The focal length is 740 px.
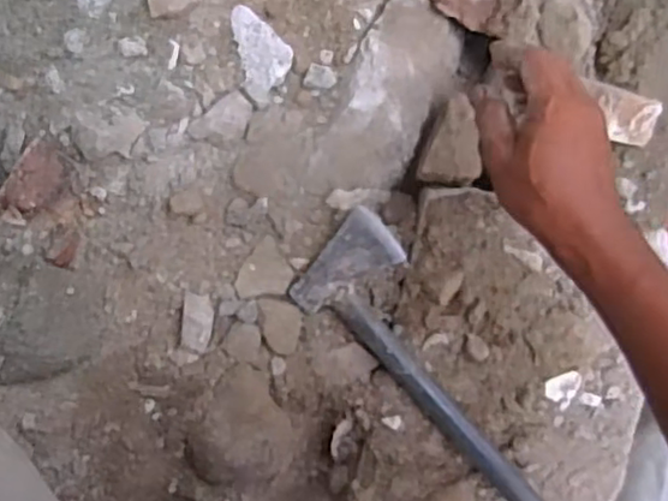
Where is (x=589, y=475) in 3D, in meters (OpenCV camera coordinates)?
(0.193, 0.169, 0.634)

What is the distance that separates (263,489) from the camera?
2.047 feet

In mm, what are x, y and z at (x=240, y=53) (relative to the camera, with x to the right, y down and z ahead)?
(-81, -169, 616)

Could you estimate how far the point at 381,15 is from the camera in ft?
2.044

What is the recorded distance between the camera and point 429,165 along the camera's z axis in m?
0.624

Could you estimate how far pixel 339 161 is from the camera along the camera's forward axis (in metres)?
0.614

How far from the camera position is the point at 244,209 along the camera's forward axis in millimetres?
620

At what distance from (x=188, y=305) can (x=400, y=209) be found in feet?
0.640

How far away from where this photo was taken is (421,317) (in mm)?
612

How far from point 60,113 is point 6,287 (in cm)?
14.8

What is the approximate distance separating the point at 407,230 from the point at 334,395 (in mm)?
147

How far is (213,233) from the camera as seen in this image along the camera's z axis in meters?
0.611

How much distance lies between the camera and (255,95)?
0.611 metres

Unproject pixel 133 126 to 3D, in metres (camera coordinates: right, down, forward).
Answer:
(-0.172, -0.106, 0.611)

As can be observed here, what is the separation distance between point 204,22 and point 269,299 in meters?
0.241

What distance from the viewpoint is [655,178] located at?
0.619m

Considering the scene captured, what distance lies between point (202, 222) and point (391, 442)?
22.7 centimetres

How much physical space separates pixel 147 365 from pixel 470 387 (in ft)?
0.829
